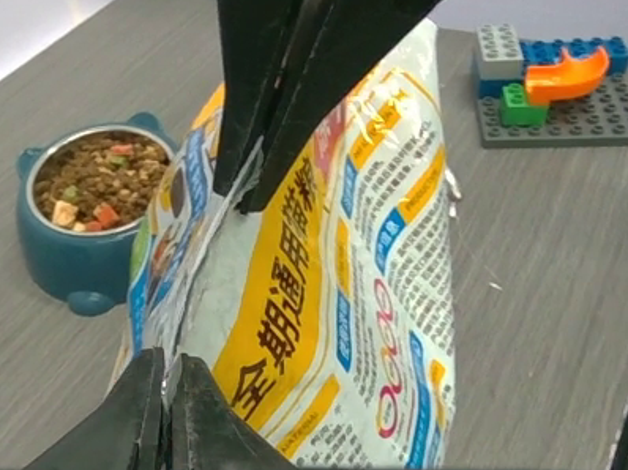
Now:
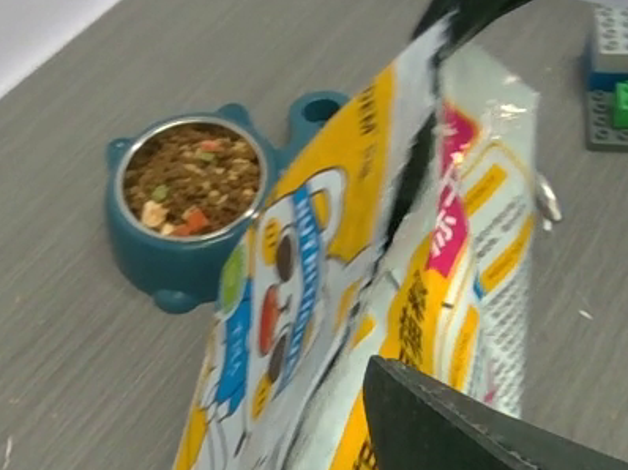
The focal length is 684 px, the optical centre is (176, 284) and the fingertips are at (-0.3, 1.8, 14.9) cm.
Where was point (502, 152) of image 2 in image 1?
[405, 79]
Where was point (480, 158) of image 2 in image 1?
[382, 84]
